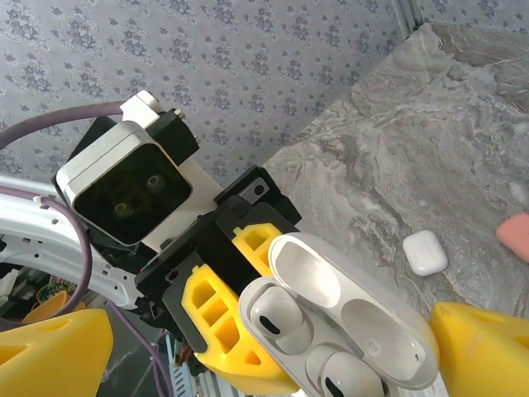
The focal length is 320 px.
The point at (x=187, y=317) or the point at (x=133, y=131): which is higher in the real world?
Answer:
the point at (x=133, y=131)
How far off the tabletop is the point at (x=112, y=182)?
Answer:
15.2 inches
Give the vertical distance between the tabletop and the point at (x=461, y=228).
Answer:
0.0 inches
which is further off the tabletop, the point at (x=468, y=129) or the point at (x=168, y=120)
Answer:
the point at (x=168, y=120)
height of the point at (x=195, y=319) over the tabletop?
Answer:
13.1 inches
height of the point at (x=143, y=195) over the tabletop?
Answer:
14.7 inches
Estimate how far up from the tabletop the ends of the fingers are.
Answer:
13.8 inches
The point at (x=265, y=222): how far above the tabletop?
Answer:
12.9 inches
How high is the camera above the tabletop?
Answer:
16.9 inches
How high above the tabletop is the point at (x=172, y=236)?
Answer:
13.2 inches
